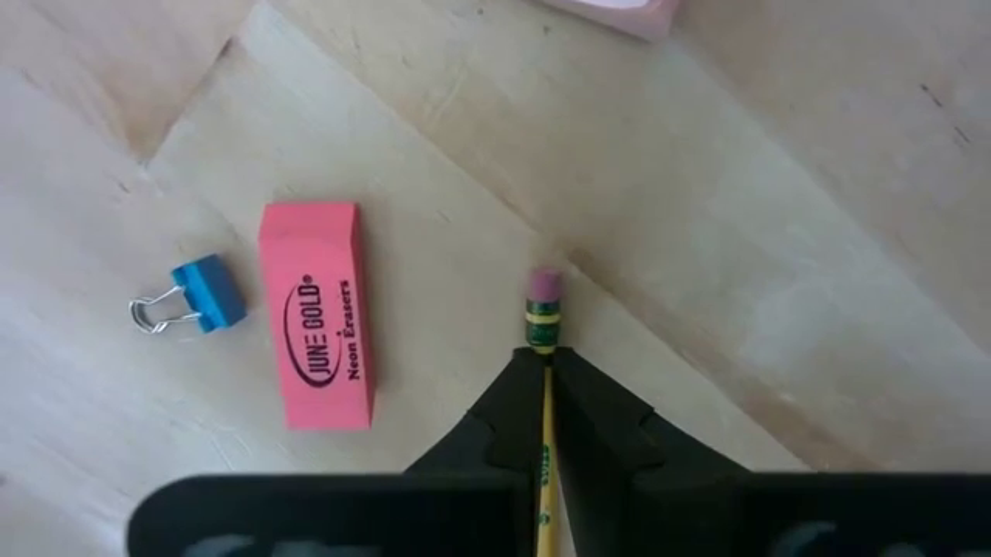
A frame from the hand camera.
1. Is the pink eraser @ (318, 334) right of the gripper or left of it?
left
